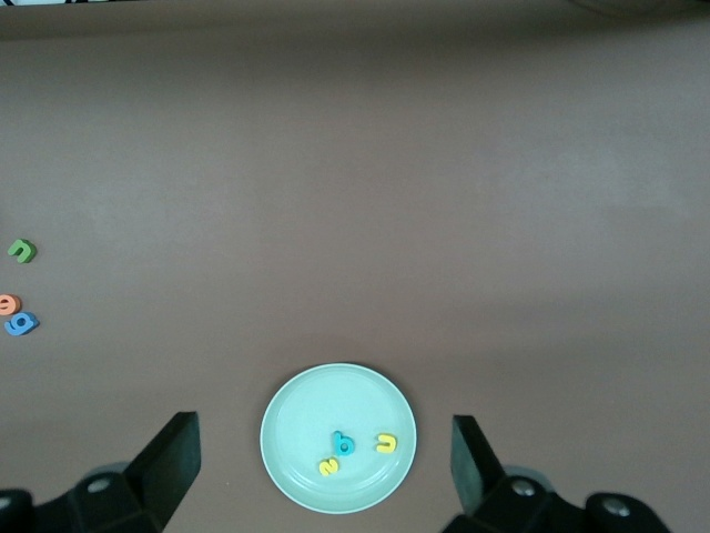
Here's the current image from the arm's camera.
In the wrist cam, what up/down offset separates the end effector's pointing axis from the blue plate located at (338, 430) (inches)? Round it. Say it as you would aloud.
down: eight inches
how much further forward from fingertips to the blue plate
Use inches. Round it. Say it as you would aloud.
fifteen inches
